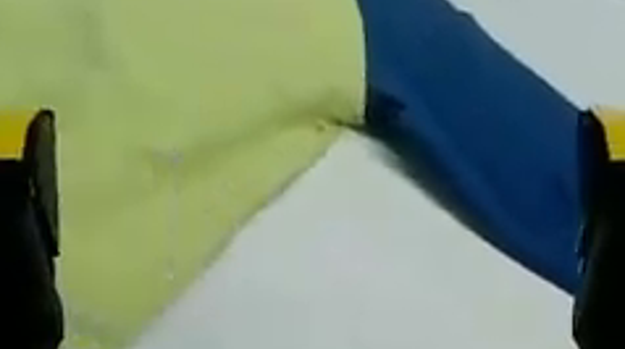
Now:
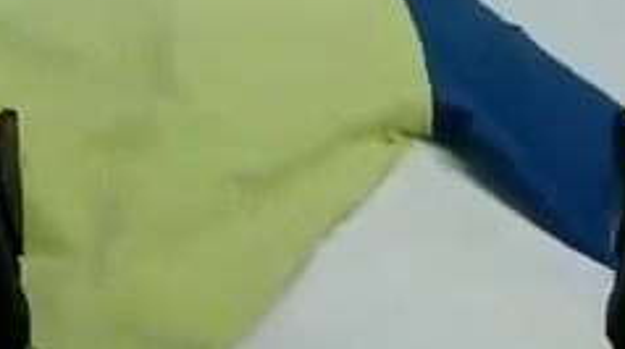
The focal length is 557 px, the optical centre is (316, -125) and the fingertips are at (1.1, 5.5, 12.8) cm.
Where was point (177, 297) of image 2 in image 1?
[89, 272]
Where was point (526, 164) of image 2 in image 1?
[459, 159]
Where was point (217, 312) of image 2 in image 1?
[129, 290]
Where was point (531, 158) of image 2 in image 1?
[466, 153]
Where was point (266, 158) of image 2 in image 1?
[186, 138]
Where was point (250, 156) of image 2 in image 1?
[174, 134]
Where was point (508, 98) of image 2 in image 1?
[453, 87]
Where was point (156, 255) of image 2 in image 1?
[71, 229]
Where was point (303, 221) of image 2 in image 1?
[226, 204]
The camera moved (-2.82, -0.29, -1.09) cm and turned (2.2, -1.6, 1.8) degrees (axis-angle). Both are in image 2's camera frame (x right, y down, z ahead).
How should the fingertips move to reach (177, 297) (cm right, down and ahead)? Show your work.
In image 1: (89, 272)
Lens distortion: too large to triangulate
Depth ~ 19.1 cm
Right of the camera ~ -6.3 cm
Down from the camera ~ 19.0 cm
From the fingertips = (right, down, depth) - fingertips = (-6.3, 19.0, 19.1) - (1.1, 5.5, 12.8) = (-7.4, 13.5, 6.3) cm
Would the fingertips close on that exact spot? no
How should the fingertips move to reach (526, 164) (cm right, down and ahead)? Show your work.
In image 1: (459, 159)
Lens distortion: too large to triangulate
Depth ~ 27.3 cm
Right of the camera ~ 12.1 cm
Down from the camera ~ 16.6 cm
From the fingertips = (right, down, depth) - fingertips = (12.1, 16.6, 27.3) - (1.1, 5.5, 12.8) = (11.0, 11.1, 14.5) cm
Would the fingertips close on that exact spot? no
